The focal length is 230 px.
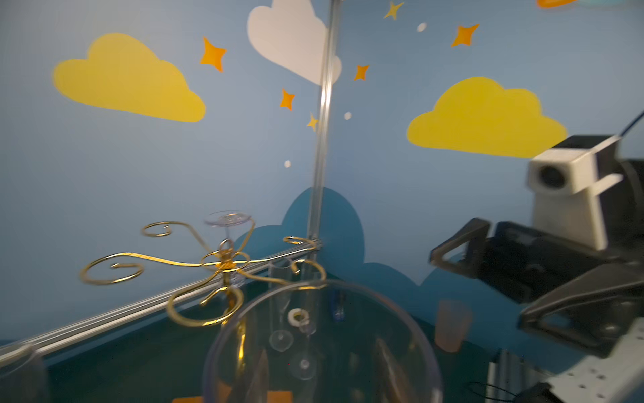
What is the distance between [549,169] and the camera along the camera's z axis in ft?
0.622

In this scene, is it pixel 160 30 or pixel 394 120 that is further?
pixel 394 120

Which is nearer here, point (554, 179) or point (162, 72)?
point (554, 179)

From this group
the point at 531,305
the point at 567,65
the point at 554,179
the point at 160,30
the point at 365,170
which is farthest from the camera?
the point at 365,170

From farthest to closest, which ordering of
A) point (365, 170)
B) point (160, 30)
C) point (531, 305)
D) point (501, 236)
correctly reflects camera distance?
point (365, 170) → point (160, 30) → point (501, 236) → point (531, 305)

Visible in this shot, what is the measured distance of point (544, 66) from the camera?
20.32 inches

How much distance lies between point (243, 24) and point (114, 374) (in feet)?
2.656

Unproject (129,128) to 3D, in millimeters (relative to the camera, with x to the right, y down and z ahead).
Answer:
(-387, -188, 466)

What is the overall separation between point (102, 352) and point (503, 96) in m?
1.102

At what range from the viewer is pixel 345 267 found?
0.948 metres

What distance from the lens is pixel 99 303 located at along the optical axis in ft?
1.657

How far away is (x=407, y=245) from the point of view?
2.540ft

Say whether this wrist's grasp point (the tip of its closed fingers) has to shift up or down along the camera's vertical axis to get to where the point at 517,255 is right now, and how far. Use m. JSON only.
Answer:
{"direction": "up", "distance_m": 0.022}

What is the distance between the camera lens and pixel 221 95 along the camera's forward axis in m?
0.590

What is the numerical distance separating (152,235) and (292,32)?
0.686 metres

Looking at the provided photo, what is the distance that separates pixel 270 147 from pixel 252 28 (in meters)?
0.293

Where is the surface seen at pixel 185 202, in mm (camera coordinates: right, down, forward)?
(-345, -56, 591)

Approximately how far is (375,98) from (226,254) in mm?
723

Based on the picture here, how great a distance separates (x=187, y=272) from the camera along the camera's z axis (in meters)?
0.648

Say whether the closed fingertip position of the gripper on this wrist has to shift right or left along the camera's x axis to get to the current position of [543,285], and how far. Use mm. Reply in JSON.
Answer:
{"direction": "right", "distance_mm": 215}

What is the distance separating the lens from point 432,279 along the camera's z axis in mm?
738

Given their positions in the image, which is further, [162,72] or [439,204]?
[439,204]

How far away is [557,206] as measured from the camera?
0.670 feet

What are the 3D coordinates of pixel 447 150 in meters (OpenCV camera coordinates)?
(0.382, -0.201, 0.657)

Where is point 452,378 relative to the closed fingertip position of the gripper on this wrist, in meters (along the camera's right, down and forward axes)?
(0.328, 0.293, 0.450)

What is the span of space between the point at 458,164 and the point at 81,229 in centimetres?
91.4

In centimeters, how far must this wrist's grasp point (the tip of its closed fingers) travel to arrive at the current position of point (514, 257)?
25.4
